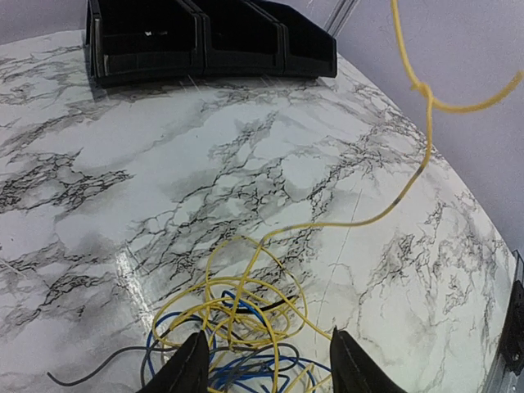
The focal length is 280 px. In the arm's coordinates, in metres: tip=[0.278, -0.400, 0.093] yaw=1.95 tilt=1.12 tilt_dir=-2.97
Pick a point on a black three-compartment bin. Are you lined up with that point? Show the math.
Black three-compartment bin: pixel (141, 40)
Going straight down, the gripper lands at: (219, 359)
Offset right in the picture: about -0.165 m
Offset up in the picture: about 0.372 m
Picture right, in the arm's axes = (cos(yaw), sin(yaw)) = (cos(1.95), sin(1.95)) = (-0.370, 0.929)
Picture up, in the arm's axes = (-sin(yaw), cos(yaw)) = (-0.929, -0.370)
Move = offset right * picture right + offset up * picture up = -0.165 * (-0.370, 0.929) + 0.372 * (-0.929, -0.370) = (-0.285, -0.291) m
Goal = tip + move = (0.278, -0.400) + (-0.285, -0.291) = (-0.007, -0.691) m
Length of the move = sqrt((-0.285)^2 + (-0.291)^2) = 0.407 m
Lined up (within 0.02 m)? 0.407 >= 0.02, so no
